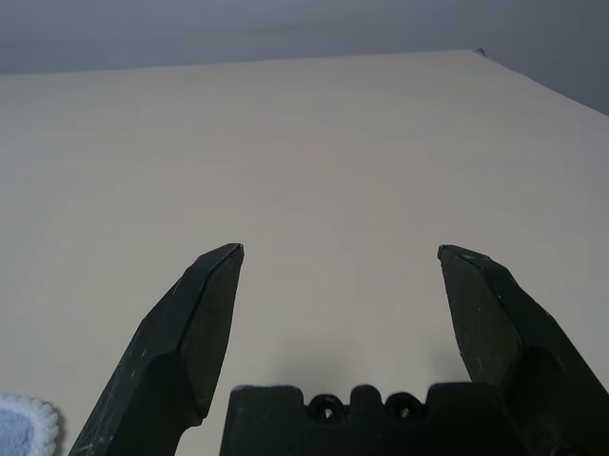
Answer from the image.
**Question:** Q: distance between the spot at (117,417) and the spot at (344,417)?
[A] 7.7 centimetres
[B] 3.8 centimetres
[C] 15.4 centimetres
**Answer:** B

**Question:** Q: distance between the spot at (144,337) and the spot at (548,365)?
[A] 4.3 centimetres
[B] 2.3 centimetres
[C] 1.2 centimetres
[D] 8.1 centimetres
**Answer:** D

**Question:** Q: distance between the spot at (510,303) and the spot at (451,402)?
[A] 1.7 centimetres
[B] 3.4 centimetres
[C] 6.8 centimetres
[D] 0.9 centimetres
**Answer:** B

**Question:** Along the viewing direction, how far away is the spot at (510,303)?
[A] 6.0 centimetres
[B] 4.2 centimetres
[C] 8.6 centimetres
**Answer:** C

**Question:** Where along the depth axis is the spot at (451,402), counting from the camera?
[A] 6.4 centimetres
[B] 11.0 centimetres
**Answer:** A

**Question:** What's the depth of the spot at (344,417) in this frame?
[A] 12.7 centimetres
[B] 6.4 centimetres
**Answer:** B

